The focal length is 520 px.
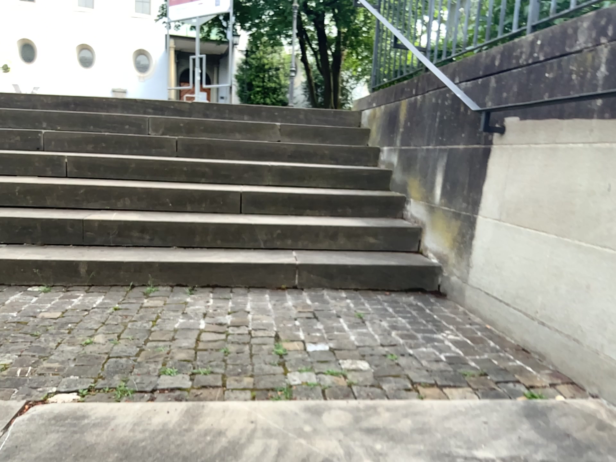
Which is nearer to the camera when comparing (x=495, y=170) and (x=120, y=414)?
(x=120, y=414)

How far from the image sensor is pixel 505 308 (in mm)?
2066

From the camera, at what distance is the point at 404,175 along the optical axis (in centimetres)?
334

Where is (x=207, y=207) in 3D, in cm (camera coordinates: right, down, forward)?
(-57, -14, 307)

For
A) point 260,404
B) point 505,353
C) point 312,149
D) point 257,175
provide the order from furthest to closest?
1. point 312,149
2. point 257,175
3. point 505,353
4. point 260,404

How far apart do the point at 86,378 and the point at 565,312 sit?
154cm

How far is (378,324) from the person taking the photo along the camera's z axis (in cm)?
221

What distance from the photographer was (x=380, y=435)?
4.31 ft

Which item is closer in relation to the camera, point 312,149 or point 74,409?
point 74,409

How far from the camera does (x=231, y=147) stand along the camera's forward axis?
3957 millimetres

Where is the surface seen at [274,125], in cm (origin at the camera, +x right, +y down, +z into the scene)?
(-24, -89, 436)

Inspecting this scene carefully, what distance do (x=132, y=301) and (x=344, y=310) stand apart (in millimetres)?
969

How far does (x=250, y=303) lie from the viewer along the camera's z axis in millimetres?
2420

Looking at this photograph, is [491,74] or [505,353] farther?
[491,74]

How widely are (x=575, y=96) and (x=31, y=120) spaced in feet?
12.4

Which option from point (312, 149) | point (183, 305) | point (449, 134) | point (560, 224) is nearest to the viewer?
point (560, 224)

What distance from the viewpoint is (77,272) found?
8.13 feet

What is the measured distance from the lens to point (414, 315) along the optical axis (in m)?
2.39

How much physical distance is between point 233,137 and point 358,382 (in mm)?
2859

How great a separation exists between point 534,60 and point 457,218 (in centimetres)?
82

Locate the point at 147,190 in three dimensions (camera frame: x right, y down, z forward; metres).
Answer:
(-0.96, -0.25, 3.19)

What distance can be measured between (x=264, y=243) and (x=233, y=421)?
1546 mm

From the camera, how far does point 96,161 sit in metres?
3.52
